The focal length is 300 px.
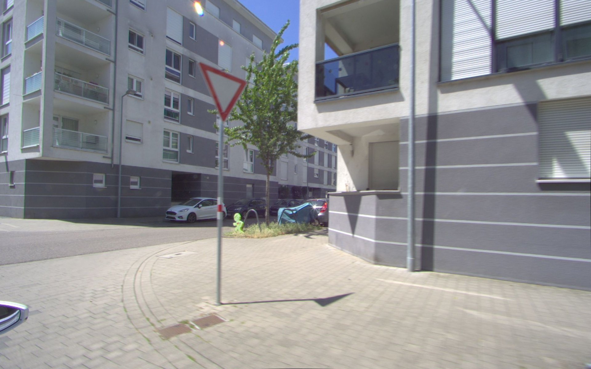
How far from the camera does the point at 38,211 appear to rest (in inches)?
646

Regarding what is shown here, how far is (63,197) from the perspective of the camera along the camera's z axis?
16.7 m

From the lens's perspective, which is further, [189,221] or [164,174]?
[164,174]

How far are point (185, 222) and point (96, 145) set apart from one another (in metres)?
6.63

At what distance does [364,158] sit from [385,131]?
112 cm

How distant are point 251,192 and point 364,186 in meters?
21.3

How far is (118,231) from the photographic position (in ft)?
40.2

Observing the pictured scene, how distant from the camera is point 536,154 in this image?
16.8 feet

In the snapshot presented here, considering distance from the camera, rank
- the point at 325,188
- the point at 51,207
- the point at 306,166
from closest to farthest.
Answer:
the point at 51,207
the point at 306,166
the point at 325,188

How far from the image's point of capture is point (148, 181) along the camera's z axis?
2019 cm

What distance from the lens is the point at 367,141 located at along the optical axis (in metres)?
9.26

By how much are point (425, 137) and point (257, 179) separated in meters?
25.0

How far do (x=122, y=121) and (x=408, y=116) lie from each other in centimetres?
1816

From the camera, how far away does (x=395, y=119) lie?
6527mm

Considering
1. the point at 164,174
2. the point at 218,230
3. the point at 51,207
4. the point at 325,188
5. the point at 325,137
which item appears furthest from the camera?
the point at 325,188

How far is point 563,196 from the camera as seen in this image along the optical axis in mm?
4955

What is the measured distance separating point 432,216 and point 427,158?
1110 mm

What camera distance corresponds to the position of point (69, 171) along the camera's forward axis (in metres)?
16.8

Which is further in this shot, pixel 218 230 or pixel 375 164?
pixel 218 230

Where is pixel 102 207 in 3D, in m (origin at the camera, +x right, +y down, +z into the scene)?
(-11.33, 0.96, 17.67)

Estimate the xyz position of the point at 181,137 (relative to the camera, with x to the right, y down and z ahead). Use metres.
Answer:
(-8.48, -3.78, 22.46)

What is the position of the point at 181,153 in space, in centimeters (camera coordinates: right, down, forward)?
(-848, -261, 2245)

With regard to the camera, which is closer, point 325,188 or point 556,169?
point 556,169
